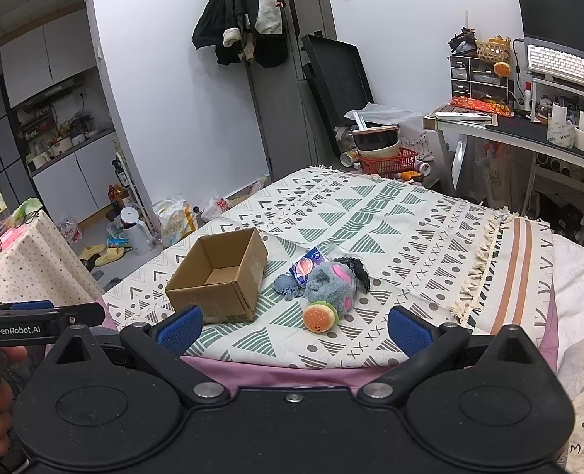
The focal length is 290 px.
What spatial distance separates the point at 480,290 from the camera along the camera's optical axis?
455mm

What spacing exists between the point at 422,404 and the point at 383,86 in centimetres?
140.9

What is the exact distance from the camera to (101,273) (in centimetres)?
161.4

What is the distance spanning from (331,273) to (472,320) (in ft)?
0.854

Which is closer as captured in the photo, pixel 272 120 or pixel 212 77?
pixel 212 77

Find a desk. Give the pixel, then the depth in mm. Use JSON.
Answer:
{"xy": [518, 129], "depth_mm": 555}

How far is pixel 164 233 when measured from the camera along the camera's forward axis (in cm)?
156.0

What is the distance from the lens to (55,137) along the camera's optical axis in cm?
201.4

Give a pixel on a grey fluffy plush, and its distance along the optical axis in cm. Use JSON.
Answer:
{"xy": [331, 284], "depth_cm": 48.2}

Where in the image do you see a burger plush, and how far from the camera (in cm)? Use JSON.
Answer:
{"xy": [320, 317], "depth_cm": 46.3}

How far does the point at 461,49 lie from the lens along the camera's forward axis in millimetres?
747

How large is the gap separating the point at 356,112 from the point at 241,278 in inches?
32.74

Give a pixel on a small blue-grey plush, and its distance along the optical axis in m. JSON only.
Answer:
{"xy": [286, 284], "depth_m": 0.580}

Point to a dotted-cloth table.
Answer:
[34, 261]

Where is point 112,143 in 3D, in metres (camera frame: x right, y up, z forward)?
(-1.715, 0.889, 2.262)

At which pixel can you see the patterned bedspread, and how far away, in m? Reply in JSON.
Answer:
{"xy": [383, 222], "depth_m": 0.705}

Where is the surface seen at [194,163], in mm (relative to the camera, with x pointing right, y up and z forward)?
(-625, 467, 1731)

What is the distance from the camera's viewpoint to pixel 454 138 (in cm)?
106.3

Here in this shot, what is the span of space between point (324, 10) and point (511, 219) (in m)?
1.294

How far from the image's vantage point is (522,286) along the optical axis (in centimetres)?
42.5

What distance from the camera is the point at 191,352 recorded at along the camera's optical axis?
0.475m

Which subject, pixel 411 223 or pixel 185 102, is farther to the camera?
pixel 185 102

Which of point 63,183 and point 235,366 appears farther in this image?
point 63,183
